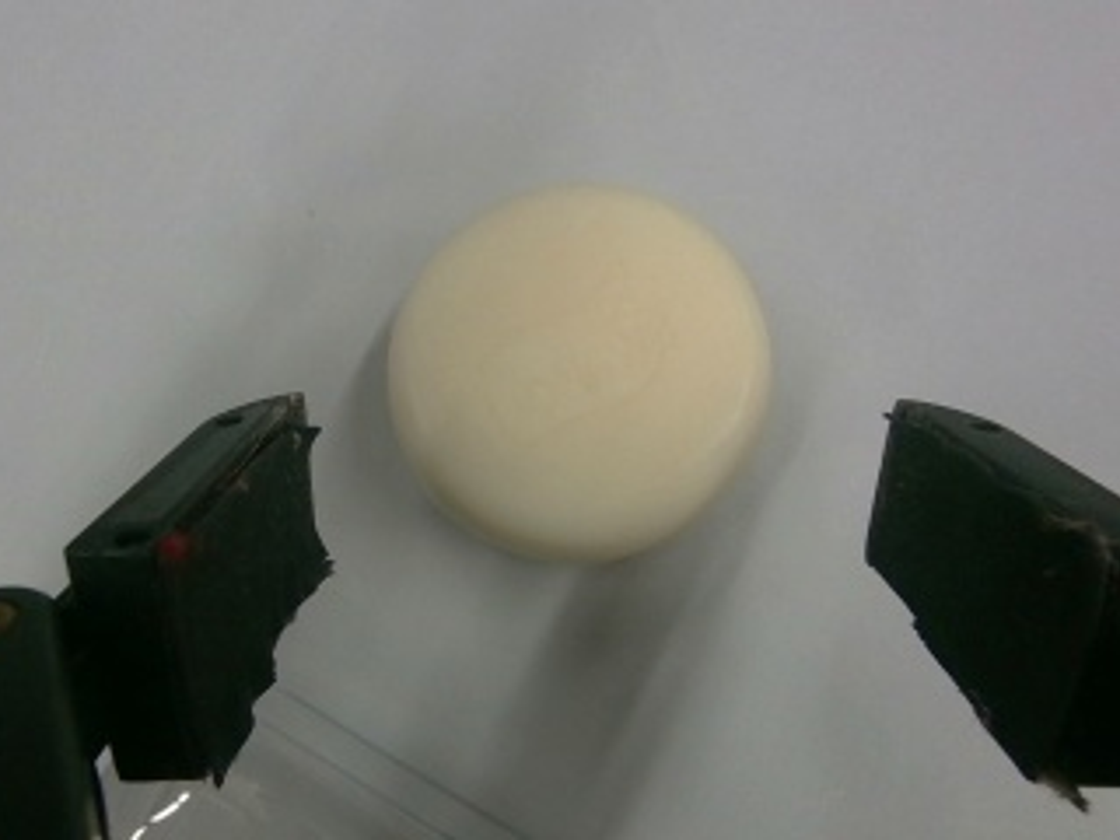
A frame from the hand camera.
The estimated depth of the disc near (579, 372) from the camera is 0.123 m.
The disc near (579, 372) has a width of 0.063 m.
